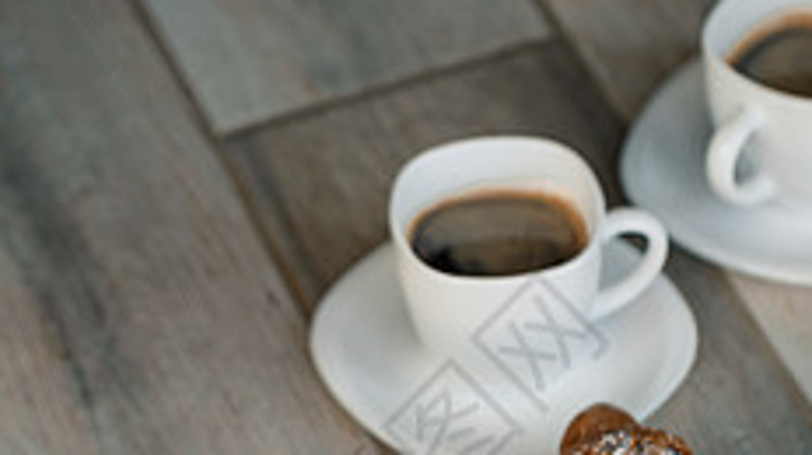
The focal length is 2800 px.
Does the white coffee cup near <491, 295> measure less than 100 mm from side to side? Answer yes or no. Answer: Yes
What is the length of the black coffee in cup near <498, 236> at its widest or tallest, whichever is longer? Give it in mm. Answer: 65
